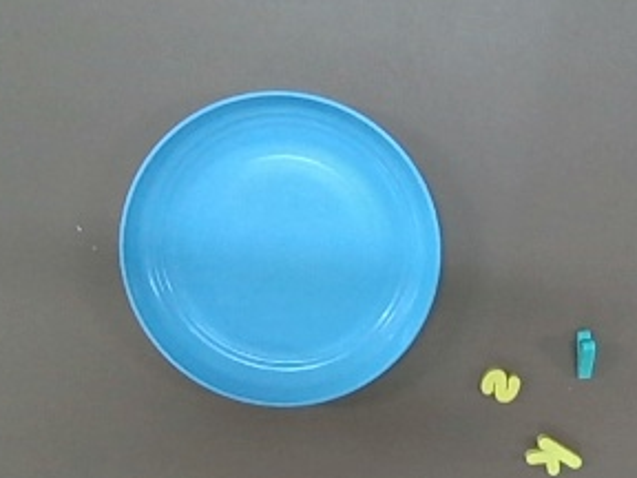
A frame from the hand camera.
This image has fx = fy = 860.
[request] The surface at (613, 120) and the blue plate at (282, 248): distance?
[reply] Roughly 0.224 metres.
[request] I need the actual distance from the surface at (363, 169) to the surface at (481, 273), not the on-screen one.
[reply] Best guess: 0.102 metres.
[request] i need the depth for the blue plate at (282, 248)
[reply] I'd say 0.551 metres.
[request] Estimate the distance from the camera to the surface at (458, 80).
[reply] The depth is 0.535 metres.
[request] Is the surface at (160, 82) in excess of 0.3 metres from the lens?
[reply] yep
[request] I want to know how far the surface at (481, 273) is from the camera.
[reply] About 0.553 metres from the camera.
